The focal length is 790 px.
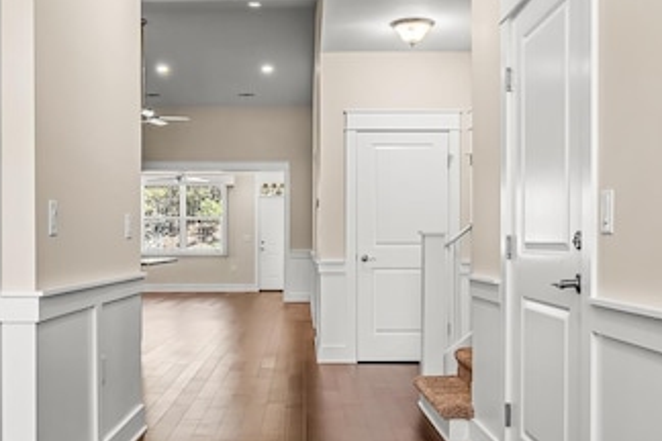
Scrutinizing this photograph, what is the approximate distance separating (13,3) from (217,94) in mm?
9666

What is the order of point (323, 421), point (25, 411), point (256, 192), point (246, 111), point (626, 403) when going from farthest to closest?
point (256, 192) → point (246, 111) → point (323, 421) → point (25, 411) → point (626, 403)

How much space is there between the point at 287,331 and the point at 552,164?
6275 mm

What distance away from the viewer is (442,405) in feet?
13.6

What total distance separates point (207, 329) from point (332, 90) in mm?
3509

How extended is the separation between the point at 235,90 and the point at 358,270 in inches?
239

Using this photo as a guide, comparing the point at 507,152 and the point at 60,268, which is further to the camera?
the point at 507,152

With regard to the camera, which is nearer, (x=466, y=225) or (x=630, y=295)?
(x=630, y=295)

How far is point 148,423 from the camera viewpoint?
435 cm

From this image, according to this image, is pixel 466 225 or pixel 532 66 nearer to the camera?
pixel 532 66

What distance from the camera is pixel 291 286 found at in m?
12.9

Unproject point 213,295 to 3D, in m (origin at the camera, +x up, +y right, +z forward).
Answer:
(-1.37, -2.16, 14.38)

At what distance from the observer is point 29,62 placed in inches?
103

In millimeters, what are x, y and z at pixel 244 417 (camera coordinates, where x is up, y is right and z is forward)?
(-1139, -503, 4506)

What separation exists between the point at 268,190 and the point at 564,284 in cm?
1280

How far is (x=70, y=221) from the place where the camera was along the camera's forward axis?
3004mm

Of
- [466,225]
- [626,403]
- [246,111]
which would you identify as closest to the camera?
[626,403]

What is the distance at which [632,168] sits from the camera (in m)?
2.13

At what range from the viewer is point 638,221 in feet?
6.85

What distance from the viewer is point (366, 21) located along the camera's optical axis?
5.94 metres

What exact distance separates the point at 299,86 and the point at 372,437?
8.36 metres

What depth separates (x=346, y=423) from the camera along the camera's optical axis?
4.40 meters

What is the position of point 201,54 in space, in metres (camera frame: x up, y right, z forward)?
(2.15, -1.69, 10.32)
